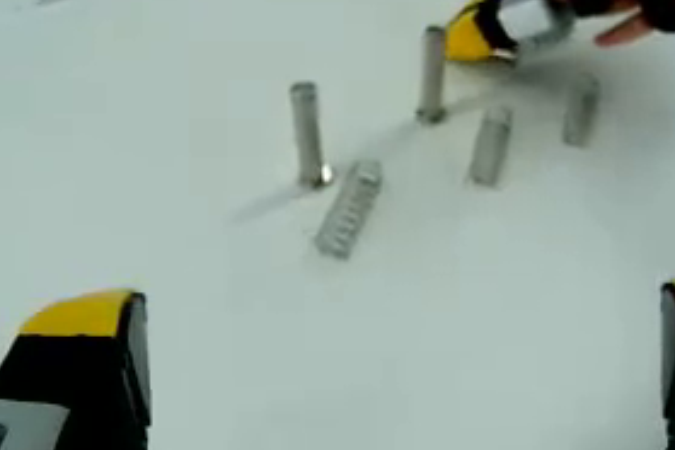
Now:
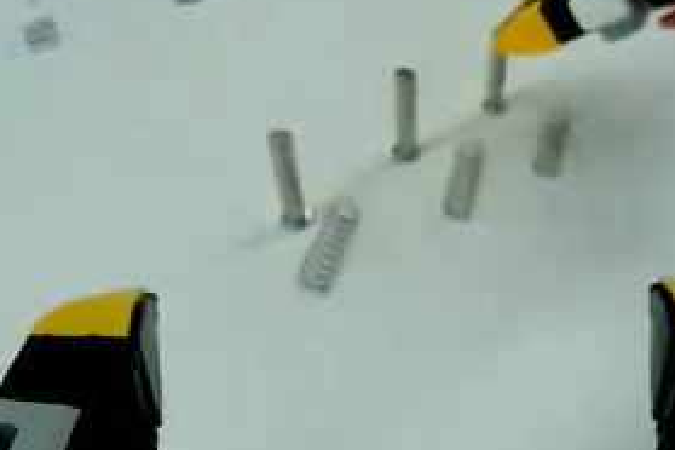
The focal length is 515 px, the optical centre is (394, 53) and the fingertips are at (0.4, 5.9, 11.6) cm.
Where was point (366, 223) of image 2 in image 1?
[389, 187]
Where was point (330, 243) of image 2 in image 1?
[350, 206]
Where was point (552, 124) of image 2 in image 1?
[583, 95]
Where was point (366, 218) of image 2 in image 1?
[389, 182]
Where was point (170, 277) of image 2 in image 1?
[175, 246]
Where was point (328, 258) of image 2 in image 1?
[349, 223]
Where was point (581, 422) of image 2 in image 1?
[596, 404]
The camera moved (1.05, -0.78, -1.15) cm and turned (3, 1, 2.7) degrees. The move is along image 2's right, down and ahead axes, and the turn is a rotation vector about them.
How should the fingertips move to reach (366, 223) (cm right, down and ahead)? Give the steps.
In image 1: (389, 187)
Lens distortion: small
Without the rotation = (389, 187) rotated by (-3, -1, -2.7) degrees = (387, 217)
Shift in x = 387 - 366 = 21 px
Pixels from centre = 387 - 394 = -7 px
Depth = (focal length * move right - pixels from centre * move ahead) / shift = (515 * 1.05 - (-7) * (-1.15)) / 21 = (540.75 - 8.05) / 21 = 532.7 / 21 = 25.4 cm
Right of the camera: about -1.4 cm
Down from the camera: about 8.7 cm
Offset = (right, down, depth) - fingertips = (-1.4, 8.7, 25.4) - (0.4, 5.9, 11.6) = (-1.8, 2.8, 13.8) cm
Would the fingertips close on that exact spot? no
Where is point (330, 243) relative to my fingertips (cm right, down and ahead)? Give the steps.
In image 1: (350, 206)
Lens distortion: too large to triangulate
Estimated depth: about 24.1 cm
Right of the camera: about -3.2 cm
Down from the camera: about 9.4 cm
Offset = (right, down, depth) - fingertips = (-3.2, 9.4, 24.1) - (0.4, 5.9, 11.6) = (-3.6, 3.5, 12.5) cm
Would the fingertips close on that exact spot? no
